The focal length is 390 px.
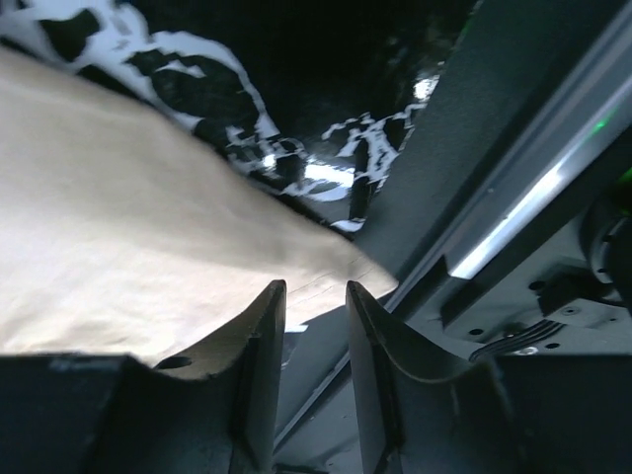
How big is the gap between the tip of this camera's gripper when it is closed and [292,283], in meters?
0.017

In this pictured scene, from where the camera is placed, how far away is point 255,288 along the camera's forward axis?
170 millimetres

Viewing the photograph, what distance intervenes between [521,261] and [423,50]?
83mm

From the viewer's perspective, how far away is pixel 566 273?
5.42 inches

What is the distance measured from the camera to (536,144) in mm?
120

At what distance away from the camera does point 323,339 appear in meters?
0.232

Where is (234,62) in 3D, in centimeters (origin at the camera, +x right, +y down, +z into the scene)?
(-2.1, -4.4, 9.5)

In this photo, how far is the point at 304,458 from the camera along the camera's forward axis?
443 millimetres

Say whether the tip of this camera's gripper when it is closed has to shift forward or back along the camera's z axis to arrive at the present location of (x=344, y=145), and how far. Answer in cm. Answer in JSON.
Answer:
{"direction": "back", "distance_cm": 3.6}

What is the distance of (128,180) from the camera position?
12.6cm

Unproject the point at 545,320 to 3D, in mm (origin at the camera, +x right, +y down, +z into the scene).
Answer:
(97, 34, 165)

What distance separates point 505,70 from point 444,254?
7.7 cm

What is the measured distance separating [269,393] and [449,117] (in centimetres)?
9.7

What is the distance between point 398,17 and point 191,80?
0.053 meters

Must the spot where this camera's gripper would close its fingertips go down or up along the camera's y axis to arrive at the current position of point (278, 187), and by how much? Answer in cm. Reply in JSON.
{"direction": "up", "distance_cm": 3.7}

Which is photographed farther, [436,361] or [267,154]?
[267,154]

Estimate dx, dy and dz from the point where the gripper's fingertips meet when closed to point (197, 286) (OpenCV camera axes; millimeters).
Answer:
(-53, 1, 22)

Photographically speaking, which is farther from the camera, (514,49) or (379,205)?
(379,205)

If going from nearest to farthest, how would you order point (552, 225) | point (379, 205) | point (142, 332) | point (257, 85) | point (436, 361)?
point (436, 361), point (257, 85), point (552, 225), point (379, 205), point (142, 332)

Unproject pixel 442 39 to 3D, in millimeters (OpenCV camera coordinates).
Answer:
(28, -46, 89)

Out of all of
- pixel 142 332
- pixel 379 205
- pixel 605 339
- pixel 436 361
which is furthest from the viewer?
pixel 142 332

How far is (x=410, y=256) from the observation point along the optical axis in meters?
0.176

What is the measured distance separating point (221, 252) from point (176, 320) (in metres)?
0.067

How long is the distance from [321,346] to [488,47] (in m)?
0.185

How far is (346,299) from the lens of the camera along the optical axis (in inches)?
6.28

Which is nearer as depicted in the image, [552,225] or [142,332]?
[552,225]

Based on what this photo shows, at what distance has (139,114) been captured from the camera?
0.349 ft
